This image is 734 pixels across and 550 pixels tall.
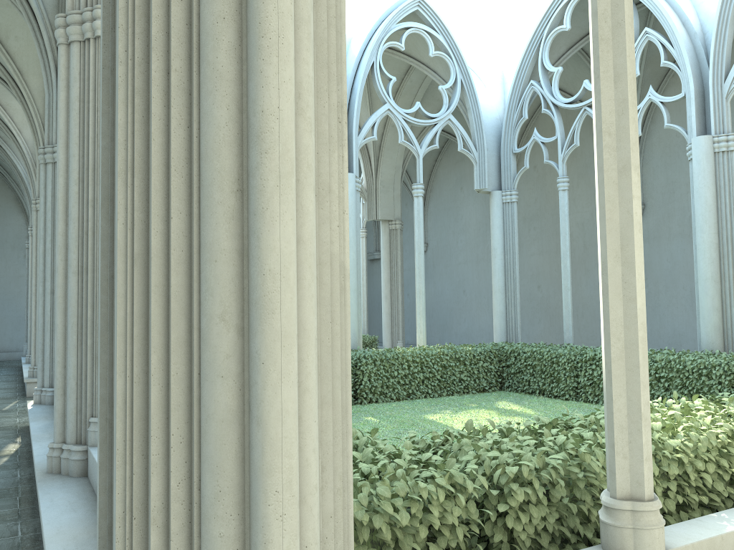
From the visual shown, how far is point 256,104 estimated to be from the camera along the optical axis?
1642 millimetres

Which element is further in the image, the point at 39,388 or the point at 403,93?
the point at 403,93

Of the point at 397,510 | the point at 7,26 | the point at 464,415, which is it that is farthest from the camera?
the point at 7,26

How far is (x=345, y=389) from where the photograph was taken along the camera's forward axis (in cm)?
200

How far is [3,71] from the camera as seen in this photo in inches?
518

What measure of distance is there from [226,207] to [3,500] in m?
5.23

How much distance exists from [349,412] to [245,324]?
0.54 meters

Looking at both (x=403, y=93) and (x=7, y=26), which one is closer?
(x=7, y=26)

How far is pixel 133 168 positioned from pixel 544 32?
40.5 ft

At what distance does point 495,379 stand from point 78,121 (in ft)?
28.6

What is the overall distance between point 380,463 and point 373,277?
24.1 m

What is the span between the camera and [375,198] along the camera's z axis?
1720cm

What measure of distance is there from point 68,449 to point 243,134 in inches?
165

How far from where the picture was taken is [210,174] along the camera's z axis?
1.67 meters

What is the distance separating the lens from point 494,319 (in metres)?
13.2

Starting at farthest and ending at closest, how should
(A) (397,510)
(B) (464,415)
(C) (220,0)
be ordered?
(B) (464,415), (A) (397,510), (C) (220,0)

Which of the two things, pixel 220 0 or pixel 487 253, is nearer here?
pixel 220 0

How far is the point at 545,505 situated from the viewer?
2.85 metres

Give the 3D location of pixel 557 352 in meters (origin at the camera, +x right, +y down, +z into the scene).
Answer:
(3.18, 1.30, 10.61)

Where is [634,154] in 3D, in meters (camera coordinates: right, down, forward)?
(1.11, -0.50, 2.65)

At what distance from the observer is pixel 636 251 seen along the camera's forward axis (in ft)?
8.61

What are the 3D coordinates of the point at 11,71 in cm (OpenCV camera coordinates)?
(-706, -403, 1261)

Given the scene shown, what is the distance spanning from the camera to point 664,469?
10.5ft
